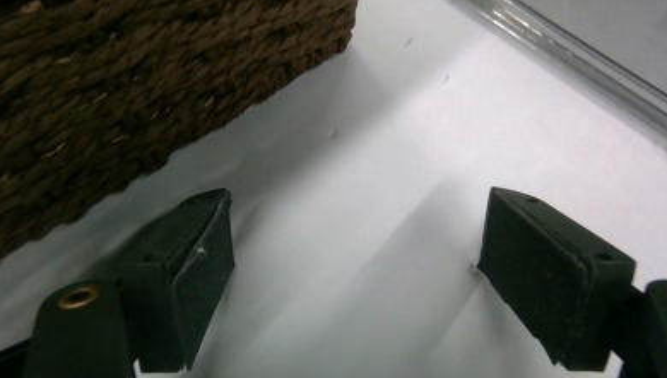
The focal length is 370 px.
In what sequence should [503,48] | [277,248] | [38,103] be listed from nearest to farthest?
[38,103]
[277,248]
[503,48]

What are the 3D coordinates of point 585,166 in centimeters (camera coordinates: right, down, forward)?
(8.4, -0.7, 12.6)

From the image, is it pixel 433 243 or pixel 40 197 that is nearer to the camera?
pixel 40 197

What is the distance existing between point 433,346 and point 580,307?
0.138ft

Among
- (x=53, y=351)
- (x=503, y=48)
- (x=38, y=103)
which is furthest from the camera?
(x=503, y=48)

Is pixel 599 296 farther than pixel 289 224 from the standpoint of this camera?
No

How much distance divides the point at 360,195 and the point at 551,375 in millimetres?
69

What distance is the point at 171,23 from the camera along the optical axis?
8.6cm

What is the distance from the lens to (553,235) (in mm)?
71

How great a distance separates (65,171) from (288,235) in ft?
0.191

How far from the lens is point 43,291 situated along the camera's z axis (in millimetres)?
95

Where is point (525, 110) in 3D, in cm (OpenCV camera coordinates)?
(6.9, -2.8, 13.5)

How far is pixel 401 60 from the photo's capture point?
0.465 feet

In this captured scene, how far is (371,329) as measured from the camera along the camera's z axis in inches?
3.85

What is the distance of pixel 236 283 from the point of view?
10.0 cm

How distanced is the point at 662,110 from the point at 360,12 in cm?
11.8

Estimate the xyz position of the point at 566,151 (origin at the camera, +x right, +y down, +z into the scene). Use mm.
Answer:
(79, -13, 128)

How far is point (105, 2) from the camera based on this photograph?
2.79 inches

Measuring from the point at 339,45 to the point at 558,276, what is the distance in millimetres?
101

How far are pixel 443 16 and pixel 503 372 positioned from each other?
133 millimetres

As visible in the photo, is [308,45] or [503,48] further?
[503,48]

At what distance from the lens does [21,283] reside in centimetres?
9.5

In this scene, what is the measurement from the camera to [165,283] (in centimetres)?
6.1
